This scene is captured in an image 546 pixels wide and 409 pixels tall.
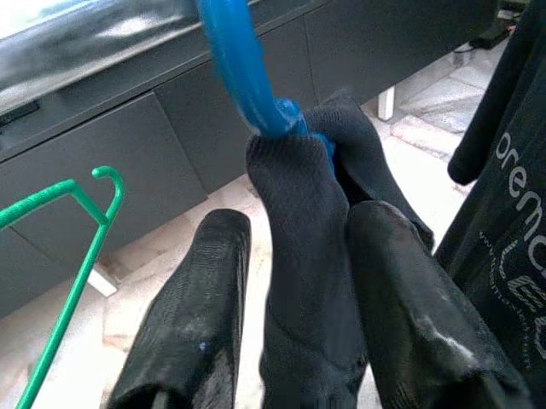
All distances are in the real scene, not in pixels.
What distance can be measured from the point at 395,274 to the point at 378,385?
0.024m

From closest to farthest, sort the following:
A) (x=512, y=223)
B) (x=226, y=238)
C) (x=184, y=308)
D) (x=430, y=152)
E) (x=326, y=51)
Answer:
(x=184, y=308), (x=226, y=238), (x=512, y=223), (x=326, y=51), (x=430, y=152)

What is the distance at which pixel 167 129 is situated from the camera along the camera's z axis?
2.277 ft

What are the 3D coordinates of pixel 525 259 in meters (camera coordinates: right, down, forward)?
(0.181, 0.041, 0.247)

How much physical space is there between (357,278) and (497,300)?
0.259 meters

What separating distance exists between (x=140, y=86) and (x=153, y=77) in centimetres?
3.1

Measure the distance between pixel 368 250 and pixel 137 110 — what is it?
0.649 metres

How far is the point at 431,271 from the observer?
0.065 meters

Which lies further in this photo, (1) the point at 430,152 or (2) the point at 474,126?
(1) the point at 430,152

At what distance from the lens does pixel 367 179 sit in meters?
0.129

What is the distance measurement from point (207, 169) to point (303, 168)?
2.428 feet

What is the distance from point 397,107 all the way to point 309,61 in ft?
1.870

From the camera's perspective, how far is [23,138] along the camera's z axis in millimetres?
584

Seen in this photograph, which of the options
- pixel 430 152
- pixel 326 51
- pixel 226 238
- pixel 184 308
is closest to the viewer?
pixel 184 308

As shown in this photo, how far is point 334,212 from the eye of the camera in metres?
0.093

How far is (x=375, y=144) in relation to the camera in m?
0.127

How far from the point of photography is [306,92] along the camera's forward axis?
2.767 feet

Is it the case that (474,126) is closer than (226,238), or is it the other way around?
(226,238)

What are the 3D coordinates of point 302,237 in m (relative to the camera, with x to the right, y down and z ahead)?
(0.007, 0.009, 0.091)

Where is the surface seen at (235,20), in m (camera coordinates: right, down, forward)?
(-0.007, -0.032, 0.061)

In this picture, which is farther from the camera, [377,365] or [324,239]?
[324,239]

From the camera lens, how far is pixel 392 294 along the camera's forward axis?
0.213 ft

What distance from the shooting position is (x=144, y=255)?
1.026m
